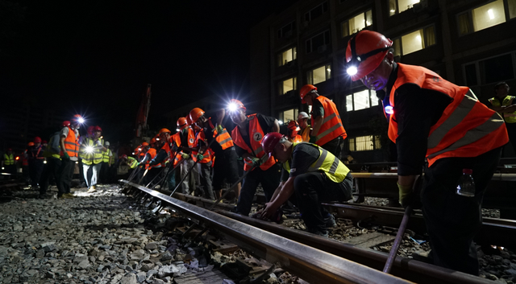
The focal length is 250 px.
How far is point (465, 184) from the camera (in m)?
1.370
